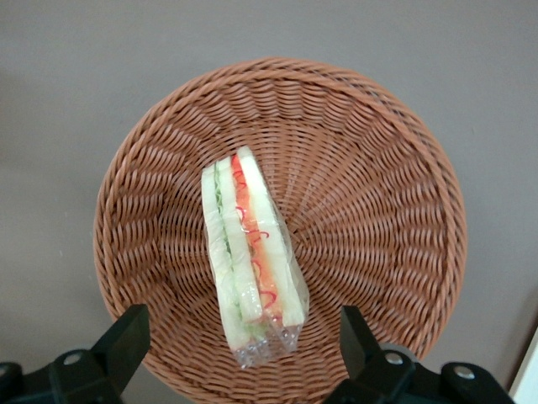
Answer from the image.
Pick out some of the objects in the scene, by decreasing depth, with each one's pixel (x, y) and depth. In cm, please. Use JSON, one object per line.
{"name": "brown wicker basket", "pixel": [371, 203], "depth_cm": 29.0}
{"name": "wrapped sandwich", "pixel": [262, 293], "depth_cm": 19.4}

